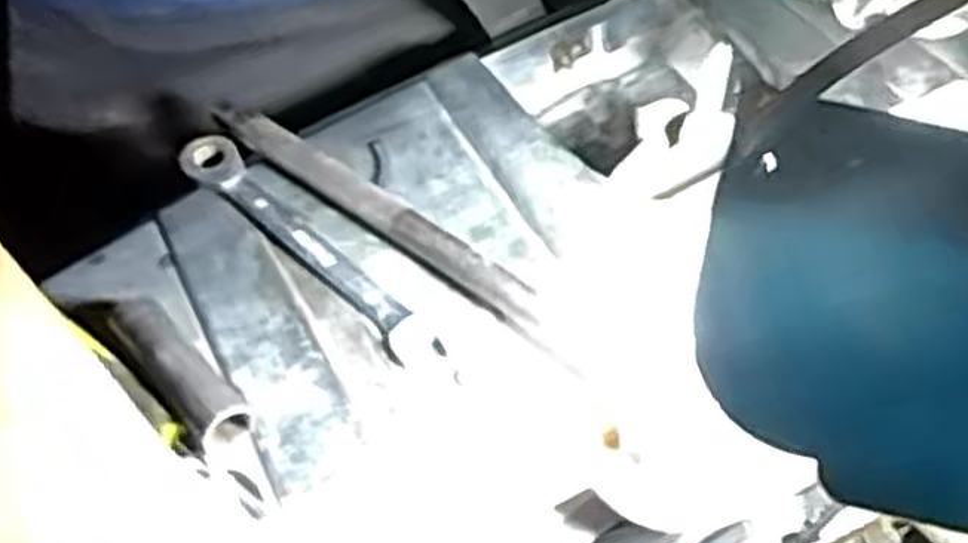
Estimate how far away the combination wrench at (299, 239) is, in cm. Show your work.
Opposite edges: (193, 140), (417, 361)
Actual span across the view ≈ 13.6 cm
Apparent span = √((417 - 193)² + (361 - 140)²) = 315 px
Focal length ≈ 1060 px
Depth = focal length × actual span / apparent span = 1060 × 13.6 / 315 = 45.8 cm
